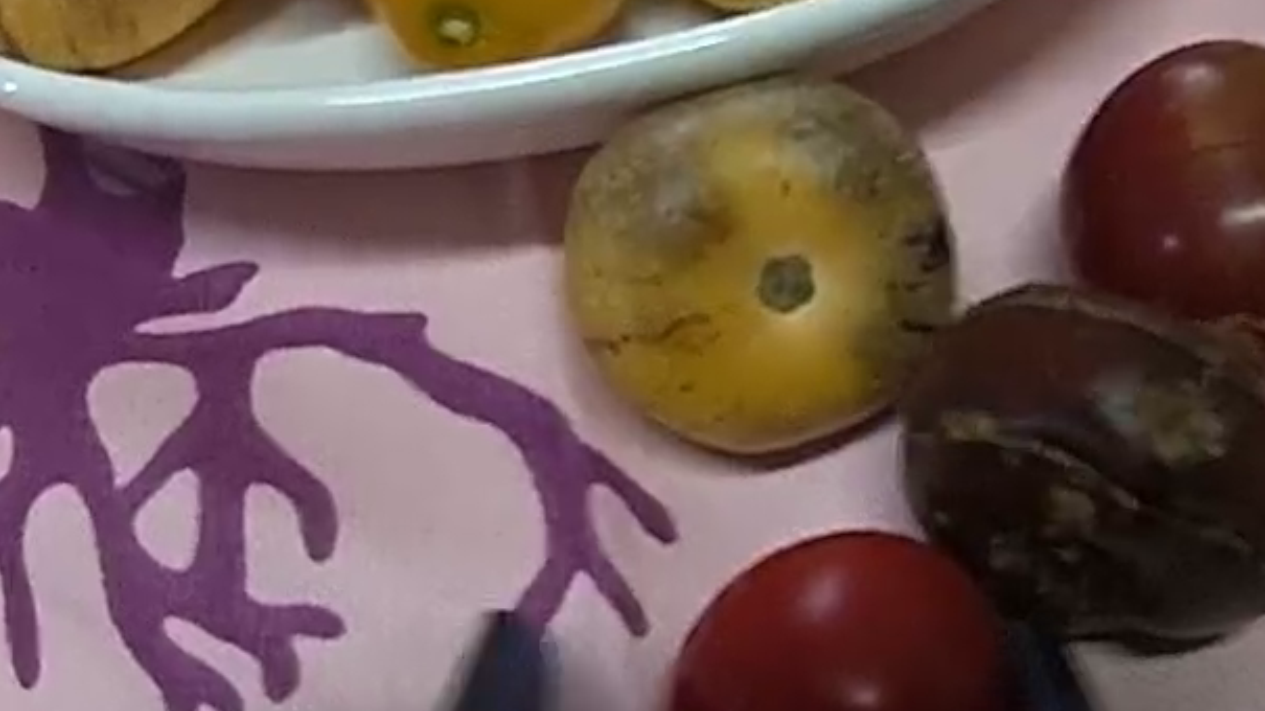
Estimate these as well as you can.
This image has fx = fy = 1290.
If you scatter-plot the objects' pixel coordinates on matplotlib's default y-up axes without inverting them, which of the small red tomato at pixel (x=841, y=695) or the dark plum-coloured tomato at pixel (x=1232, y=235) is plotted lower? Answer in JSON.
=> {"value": "the dark plum-coloured tomato"}
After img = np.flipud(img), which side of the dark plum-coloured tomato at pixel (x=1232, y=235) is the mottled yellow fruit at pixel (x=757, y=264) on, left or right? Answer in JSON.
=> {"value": "left"}
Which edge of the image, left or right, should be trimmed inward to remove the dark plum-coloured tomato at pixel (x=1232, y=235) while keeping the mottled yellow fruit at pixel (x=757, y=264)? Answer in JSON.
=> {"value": "right"}
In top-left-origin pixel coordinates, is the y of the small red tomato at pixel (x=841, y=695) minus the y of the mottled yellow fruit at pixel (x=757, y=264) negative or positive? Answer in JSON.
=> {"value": "positive"}
